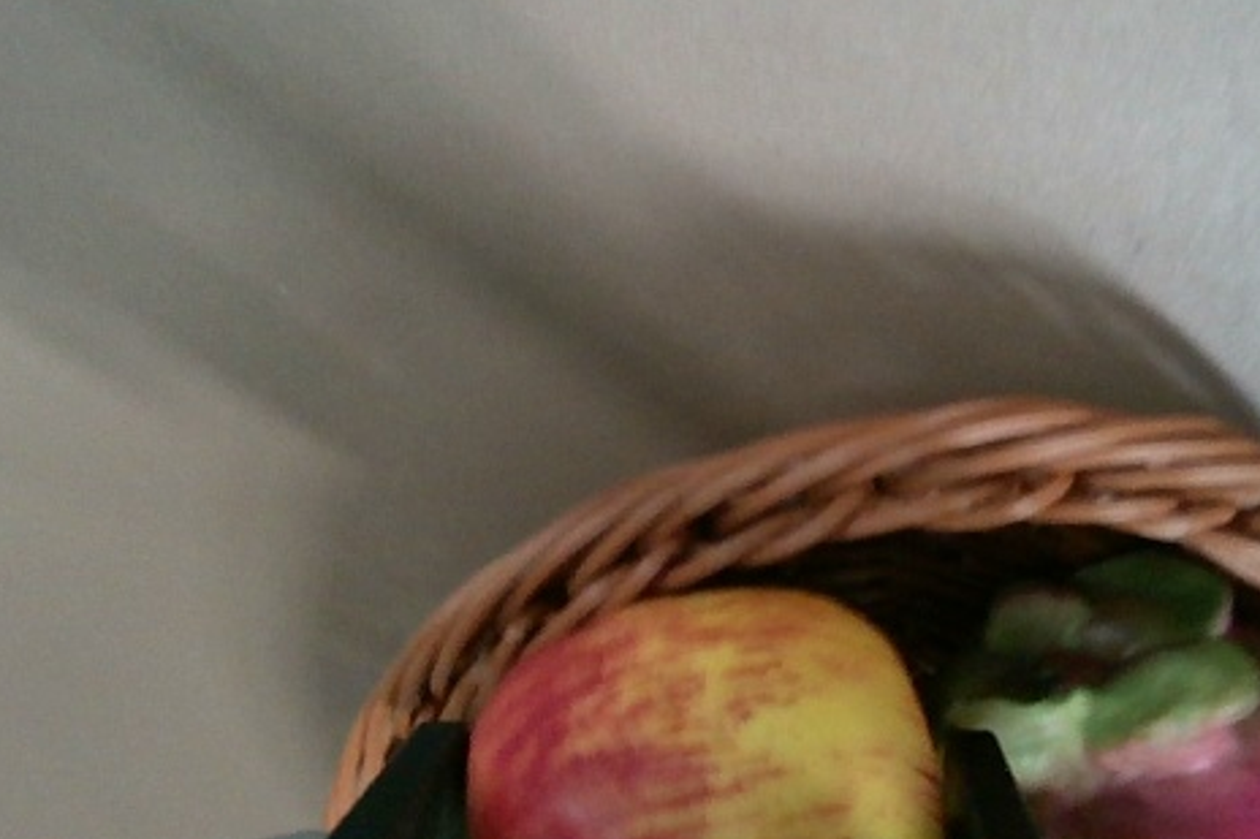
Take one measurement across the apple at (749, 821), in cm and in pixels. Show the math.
Real size ≈ 6.1 cm
Edges: (471, 821), (940, 821)
Size in the image = 940 - 471 = 469 px
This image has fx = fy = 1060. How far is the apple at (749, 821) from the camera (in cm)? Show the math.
Distance from the camera = focal length · real size / size in the image = 1060 · 6.1 / 469 = 13.8 cm
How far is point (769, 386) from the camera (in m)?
0.220
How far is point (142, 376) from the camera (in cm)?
22.0
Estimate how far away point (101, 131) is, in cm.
19.8
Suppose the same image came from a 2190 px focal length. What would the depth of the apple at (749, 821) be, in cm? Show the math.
Distance from the camera = focal length · real size / size in the image = 2190 · 6.1 / 469 = 28.5 cm
